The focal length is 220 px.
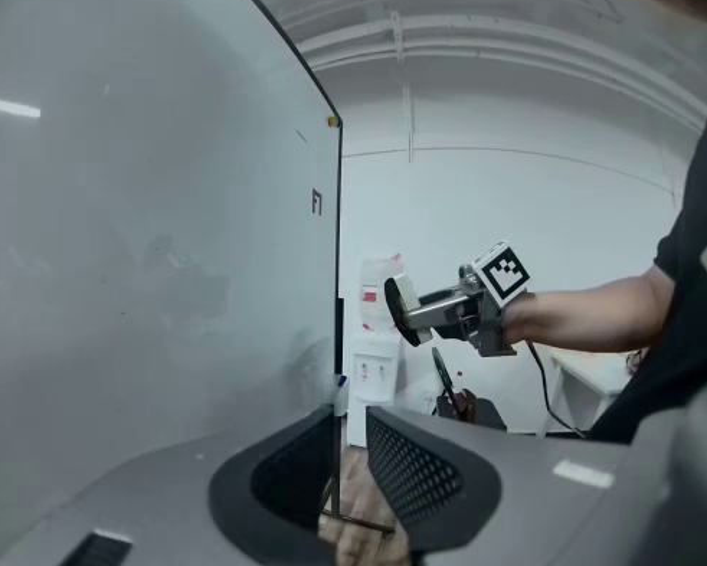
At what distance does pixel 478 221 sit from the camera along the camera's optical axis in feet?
4.505

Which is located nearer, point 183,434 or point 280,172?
point 183,434

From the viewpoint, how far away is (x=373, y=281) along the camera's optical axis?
4.413 feet

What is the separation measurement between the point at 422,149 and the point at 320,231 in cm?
141.2

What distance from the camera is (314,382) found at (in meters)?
0.520

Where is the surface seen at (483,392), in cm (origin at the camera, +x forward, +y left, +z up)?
(134.6, -95.4, -77.9)

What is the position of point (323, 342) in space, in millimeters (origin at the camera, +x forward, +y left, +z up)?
(569, 81, -160)

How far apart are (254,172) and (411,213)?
1.361 m

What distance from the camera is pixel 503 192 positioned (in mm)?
1319

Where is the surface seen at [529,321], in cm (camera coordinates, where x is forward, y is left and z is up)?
(25.8, -24.7, -5.0)

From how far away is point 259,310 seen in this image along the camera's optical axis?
32.6 cm

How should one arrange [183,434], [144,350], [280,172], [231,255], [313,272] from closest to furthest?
[144,350] → [183,434] → [231,255] → [280,172] → [313,272]

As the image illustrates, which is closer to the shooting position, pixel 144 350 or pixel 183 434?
pixel 144 350

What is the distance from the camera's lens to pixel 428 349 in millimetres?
1483

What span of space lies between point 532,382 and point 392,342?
111.8 cm

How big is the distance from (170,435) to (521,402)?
196.1 cm

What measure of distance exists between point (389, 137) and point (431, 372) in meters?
1.807

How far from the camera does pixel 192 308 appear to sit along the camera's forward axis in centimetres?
20.9

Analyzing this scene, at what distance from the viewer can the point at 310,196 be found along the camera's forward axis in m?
0.475

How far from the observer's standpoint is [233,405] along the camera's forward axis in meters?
0.258

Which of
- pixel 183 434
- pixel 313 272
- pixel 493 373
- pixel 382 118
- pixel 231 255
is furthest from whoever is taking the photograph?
pixel 382 118

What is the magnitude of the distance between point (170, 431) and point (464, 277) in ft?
1.452

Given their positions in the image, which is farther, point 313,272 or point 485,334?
point 313,272
